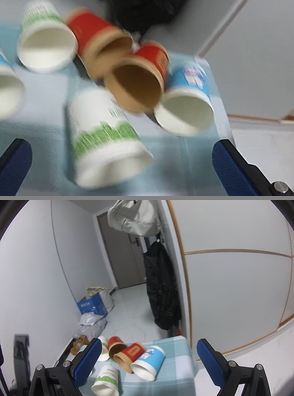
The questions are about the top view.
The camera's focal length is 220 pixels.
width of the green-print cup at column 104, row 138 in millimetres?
58 mm
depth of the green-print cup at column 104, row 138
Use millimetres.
167 mm
